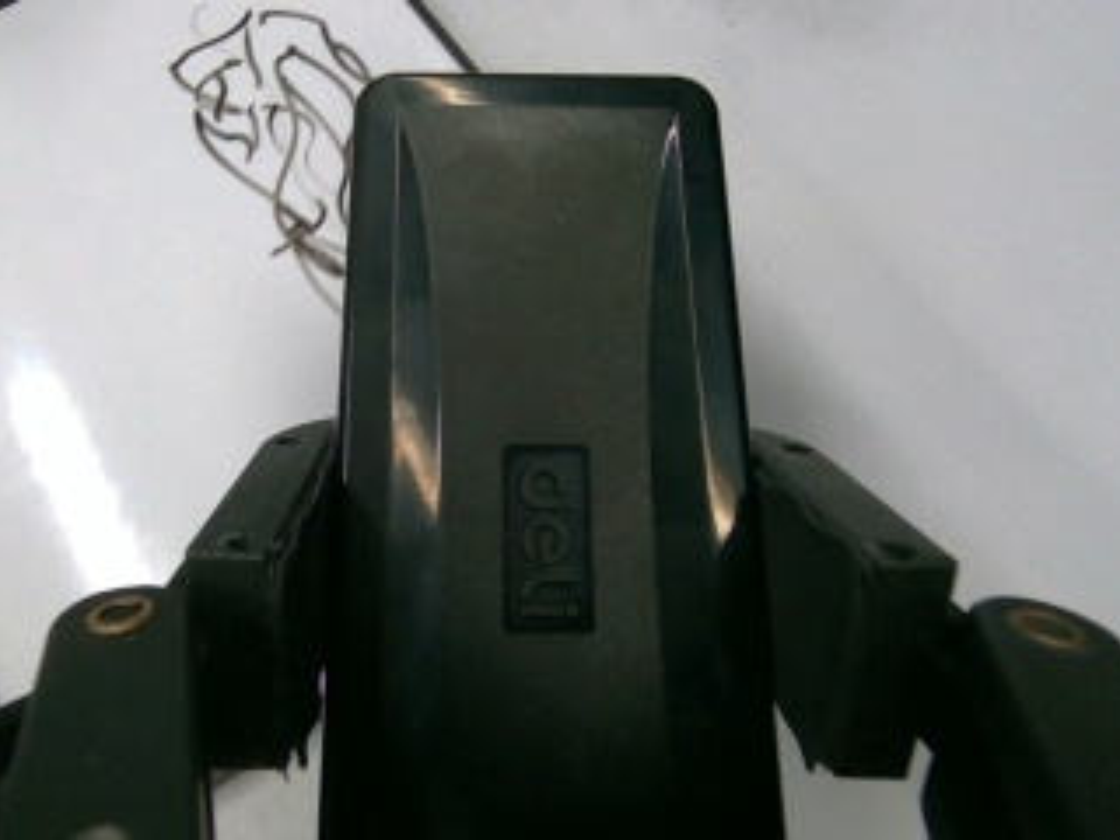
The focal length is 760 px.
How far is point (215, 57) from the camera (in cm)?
19.6
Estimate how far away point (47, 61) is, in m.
0.200
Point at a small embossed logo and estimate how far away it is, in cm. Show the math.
Position in the image: (551, 558)
Opposite edges: (549, 449), (549, 631)
Size in pixels = 631 − 449 = 182 px
Actual size ≈ 1.8 cm
Depth = focal length × actual size ÷ size in pixels = 760 × 1.8 ÷ 182 = 7.5 cm
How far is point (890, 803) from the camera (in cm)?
12.8
